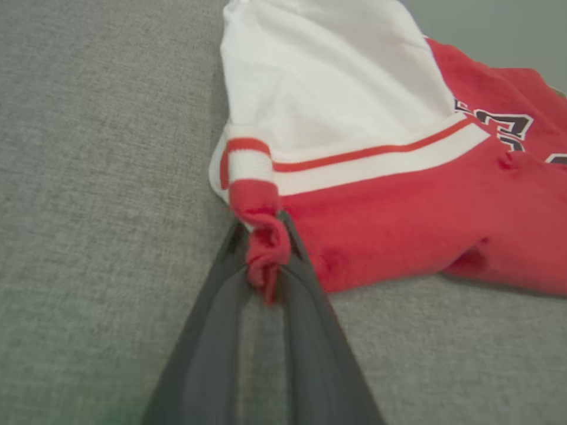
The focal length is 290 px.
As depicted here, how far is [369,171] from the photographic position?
11.9 centimetres

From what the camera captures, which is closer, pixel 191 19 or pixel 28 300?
pixel 28 300

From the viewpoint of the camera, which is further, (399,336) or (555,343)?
(555,343)

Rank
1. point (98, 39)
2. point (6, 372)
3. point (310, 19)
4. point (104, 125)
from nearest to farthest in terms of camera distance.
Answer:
point (6, 372) < point (104, 125) < point (98, 39) < point (310, 19)

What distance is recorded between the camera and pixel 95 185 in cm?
8.7

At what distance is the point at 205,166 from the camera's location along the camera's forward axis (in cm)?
10.6

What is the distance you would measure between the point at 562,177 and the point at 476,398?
0.496 feet

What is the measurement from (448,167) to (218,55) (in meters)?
0.127

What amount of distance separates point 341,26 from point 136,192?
132mm

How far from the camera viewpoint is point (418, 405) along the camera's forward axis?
0.300ft

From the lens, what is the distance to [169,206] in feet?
0.304

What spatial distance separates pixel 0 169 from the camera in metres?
0.079

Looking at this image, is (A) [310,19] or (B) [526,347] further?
(A) [310,19]

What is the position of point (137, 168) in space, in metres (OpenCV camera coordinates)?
(-0.051, -0.015, 0.096)

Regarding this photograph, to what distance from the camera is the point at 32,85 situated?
97 mm

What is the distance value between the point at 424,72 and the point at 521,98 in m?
0.129

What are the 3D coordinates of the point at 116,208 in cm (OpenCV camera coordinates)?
(-5.3, -0.1, 8.6)

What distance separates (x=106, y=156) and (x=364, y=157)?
99 millimetres

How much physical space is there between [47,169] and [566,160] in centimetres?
28.8

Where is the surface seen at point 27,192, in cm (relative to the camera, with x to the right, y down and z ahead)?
(-7.7, -0.6, 7.8)

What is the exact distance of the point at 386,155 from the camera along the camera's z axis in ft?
0.416

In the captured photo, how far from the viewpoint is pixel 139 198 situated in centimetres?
9.1

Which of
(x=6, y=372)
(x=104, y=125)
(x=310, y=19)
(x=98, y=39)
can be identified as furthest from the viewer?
(x=310, y=19)
